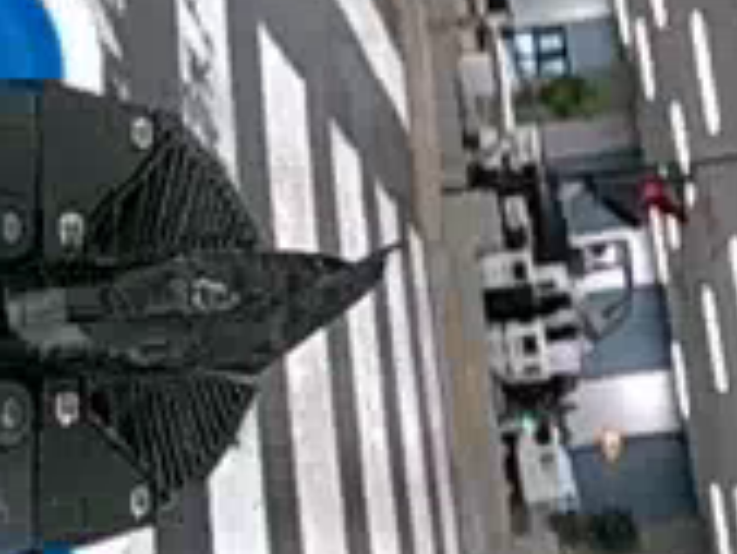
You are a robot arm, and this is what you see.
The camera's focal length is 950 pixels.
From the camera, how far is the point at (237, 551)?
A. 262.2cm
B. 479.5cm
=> A.
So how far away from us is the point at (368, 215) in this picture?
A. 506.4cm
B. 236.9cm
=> A.
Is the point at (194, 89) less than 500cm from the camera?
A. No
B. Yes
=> B.
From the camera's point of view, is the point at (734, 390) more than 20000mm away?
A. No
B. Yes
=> A.
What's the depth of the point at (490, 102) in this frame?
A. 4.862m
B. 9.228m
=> B.
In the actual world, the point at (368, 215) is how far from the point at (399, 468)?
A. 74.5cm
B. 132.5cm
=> B.
